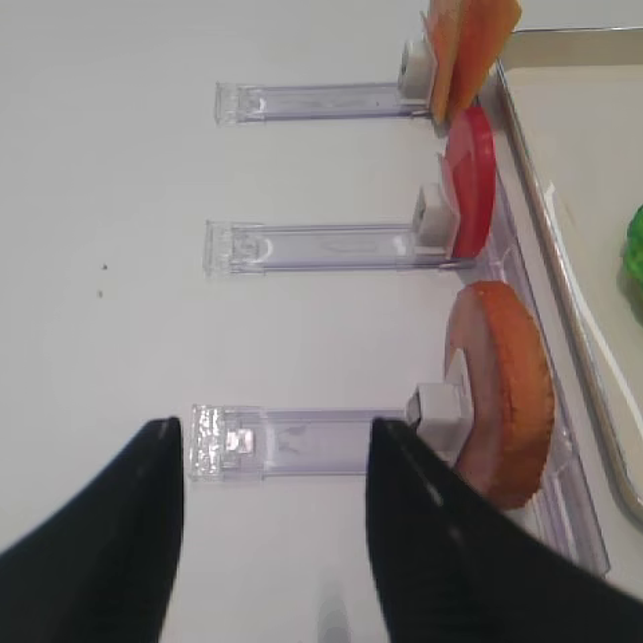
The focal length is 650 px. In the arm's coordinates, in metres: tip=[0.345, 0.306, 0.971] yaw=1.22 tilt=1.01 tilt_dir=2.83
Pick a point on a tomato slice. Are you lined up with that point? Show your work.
Tomato slice: pixel (472, 164)
Spot straight below the gripper: (303, 631)
Offset right in the picture ≈ 0.096 m
Offset up in the picture ≈ 0.198 m
Picture right, in the arm's axes = (cos(yaw), sin(yaw)) = (cos(1.22), sin(1.22)) = (0.344, 0.939)
Picture up, in the arm's axes = (-sin(yaw), cos(yaw)) = (-0.939, 0.344)
Move = offset right * picture right + offset up * picture up = 0.096 * (0.344, 0.939) + 0.198 * (-0.939, 0.344) = (-0.153, 0.158) m
New position = tip + move = (0.345, 0.306) + (-0.153, 0.158) = (0.192, 0.464) m
Distance to move = sqrt((-0.153)^2 + 0.158^2) = 0.220 m
Lined up (within 0.02 m)? 0.220 >= 0.02, so no
